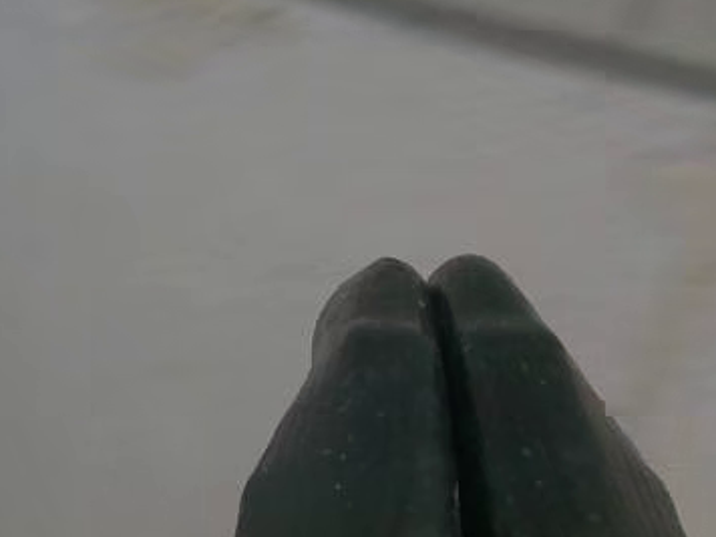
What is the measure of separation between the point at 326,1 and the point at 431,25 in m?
0.036

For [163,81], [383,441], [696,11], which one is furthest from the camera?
[163,81]

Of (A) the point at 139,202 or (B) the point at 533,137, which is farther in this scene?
(A) the point at 139,202

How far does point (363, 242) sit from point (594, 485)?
0.245 metres

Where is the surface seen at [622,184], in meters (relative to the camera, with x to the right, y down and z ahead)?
(0.086, -0.028, 0.265)

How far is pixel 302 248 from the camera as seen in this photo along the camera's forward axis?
1.032ft

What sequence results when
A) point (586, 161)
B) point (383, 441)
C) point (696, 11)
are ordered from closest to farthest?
point (383, 441)
point (696, 11)
point (586, 161)

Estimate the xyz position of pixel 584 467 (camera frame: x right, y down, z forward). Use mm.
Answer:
(17, 15, 63)

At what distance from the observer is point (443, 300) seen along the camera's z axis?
85 millimetres

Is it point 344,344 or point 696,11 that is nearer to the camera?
point 344,344

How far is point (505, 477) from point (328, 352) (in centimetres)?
2.1

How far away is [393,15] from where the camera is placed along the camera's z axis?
0.864ft

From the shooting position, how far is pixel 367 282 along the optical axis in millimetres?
90

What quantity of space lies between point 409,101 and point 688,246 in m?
0.104

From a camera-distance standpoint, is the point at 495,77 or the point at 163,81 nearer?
the point at 495,77

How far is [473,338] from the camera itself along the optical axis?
2.94 inches

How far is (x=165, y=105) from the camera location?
305mm

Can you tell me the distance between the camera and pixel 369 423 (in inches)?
2.57

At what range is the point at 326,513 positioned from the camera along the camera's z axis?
0.059 m

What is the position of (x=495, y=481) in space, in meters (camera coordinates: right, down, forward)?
(0.010, 0.016, 0.062)

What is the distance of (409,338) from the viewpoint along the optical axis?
0.245 ft

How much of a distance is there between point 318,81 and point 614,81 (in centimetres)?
9.9
